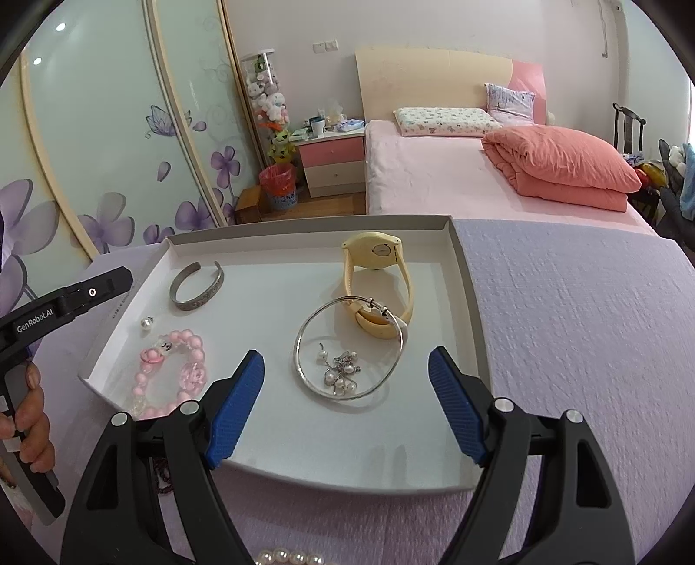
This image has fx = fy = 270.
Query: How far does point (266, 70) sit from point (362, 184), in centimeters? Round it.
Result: approx 110cm
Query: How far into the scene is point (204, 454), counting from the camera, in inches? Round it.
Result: Point (204, 454) sits about 2in away.
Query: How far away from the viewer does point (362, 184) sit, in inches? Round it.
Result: Point (362, 184) sits about 71in away.
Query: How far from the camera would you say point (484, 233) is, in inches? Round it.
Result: I'd estimate 10in.
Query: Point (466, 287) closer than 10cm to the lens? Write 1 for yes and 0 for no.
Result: 0
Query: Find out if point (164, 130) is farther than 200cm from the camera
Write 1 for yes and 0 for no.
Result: 0
